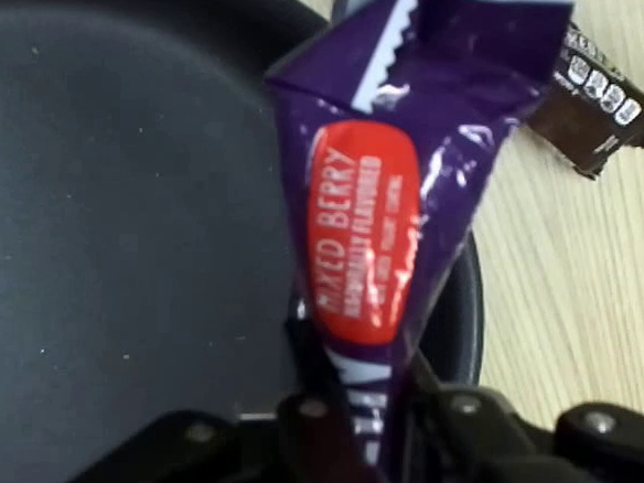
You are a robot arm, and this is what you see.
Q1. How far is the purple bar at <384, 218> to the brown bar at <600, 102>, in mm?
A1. 173mm

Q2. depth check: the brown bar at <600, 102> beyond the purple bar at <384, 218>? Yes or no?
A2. yes

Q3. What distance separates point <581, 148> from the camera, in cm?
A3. 29cm

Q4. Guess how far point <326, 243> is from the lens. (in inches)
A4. 5in

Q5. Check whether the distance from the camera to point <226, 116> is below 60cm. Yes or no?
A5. yes

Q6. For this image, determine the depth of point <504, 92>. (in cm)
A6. 14cm

